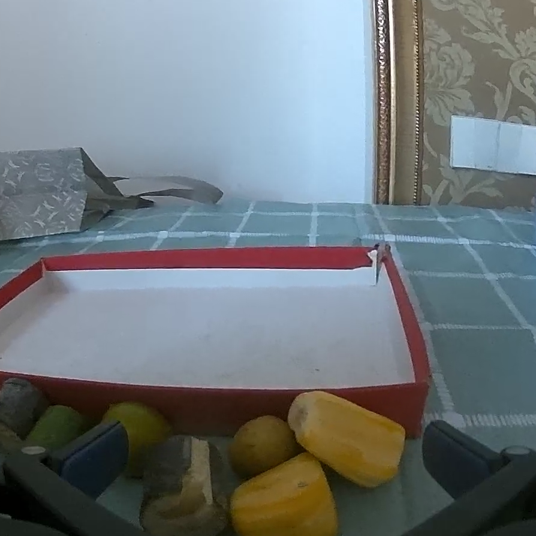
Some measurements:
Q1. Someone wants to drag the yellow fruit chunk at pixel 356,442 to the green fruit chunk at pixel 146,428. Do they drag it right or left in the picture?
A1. Left.

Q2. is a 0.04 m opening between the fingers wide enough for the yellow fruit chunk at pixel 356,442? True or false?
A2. True.

